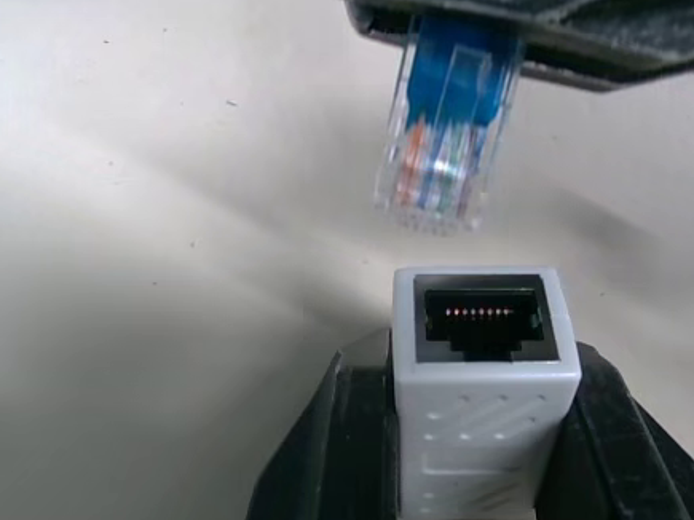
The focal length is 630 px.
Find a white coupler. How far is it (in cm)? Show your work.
Location: (477, 404)
Edge pixels: (394, 396), (576, 388)
Size in the image = √((576 - 394)² + (396 - 388)²) = 182 px
True size ≈ 2.1 cm
Depth = focal length × true size / size in the image = 630 × 2.1 / 182 = 7.3 cm
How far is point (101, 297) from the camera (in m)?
0.108
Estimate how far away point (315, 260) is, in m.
0.117
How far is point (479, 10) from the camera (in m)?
0.056
